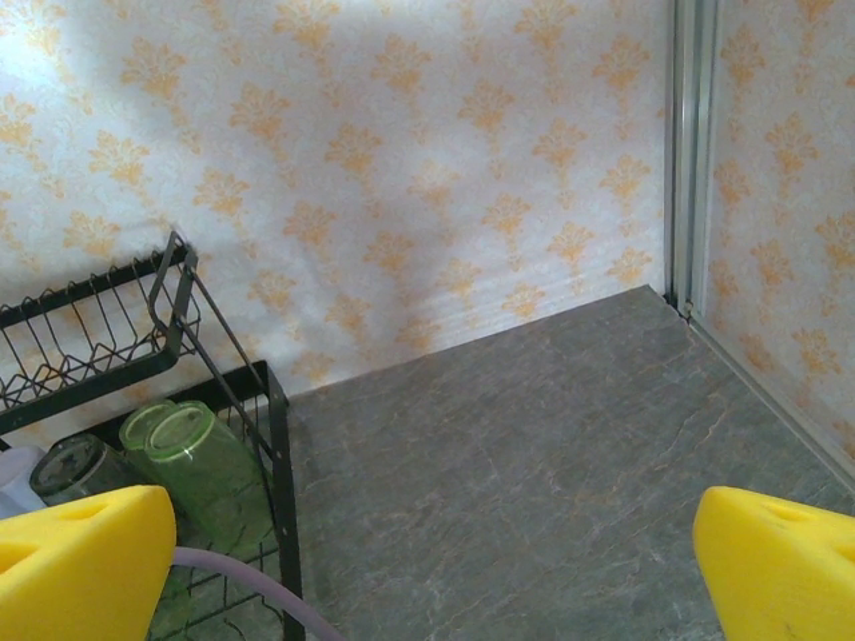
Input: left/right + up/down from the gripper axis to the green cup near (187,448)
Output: 20.5 centimetres to the left, 21.6 centimetres down.
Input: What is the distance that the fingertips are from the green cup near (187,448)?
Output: ~40.3 centimetres.
